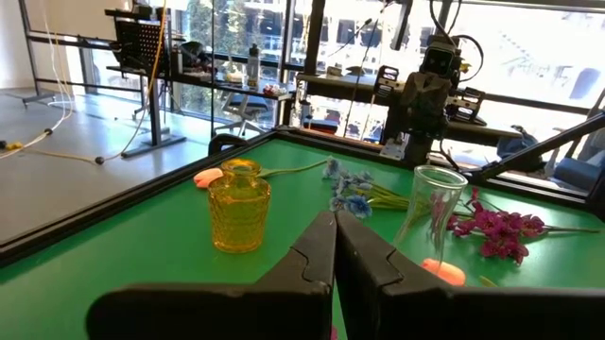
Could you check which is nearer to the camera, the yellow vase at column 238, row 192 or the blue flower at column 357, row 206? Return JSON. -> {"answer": "yellow vase"}
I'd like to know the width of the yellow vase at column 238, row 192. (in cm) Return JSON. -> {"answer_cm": 6.7}
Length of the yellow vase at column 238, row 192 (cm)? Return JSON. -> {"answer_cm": 11.0}
